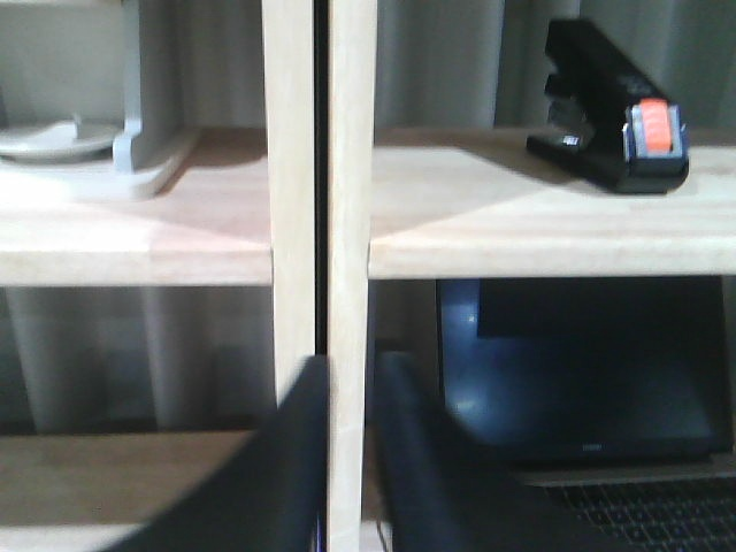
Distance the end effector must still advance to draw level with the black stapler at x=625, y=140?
0.22 metres ahead.
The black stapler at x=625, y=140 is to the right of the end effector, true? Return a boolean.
true
